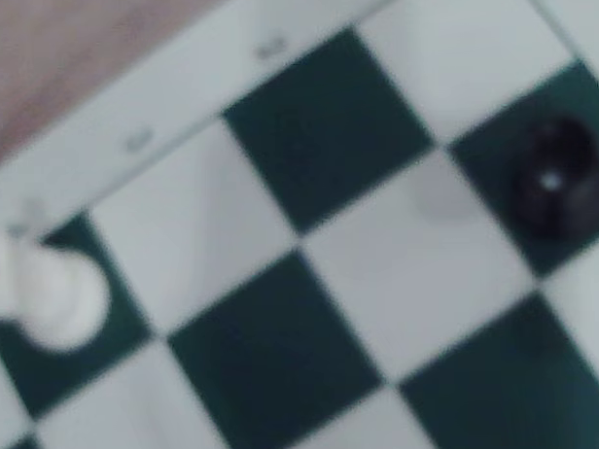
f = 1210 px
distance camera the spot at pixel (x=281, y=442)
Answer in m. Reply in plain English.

From the viewpoint of this photo, the spot at pixel (x=281, y=442) is 0.256 m away.

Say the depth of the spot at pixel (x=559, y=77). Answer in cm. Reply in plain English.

The estimated depth of the spot at pixel (x=559, y=77) from the camera is 26.3 cm.

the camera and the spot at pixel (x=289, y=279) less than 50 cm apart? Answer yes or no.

yes

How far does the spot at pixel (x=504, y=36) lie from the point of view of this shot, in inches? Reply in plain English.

From the lens, the spot at pixel (x=504, y=36) is about 10.6 in away.

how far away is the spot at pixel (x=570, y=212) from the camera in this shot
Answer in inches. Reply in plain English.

Looking through the camera, the spot at pixel (x=570, y=212) is about 9.2 in away.

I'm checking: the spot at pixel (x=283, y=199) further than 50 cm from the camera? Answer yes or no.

no

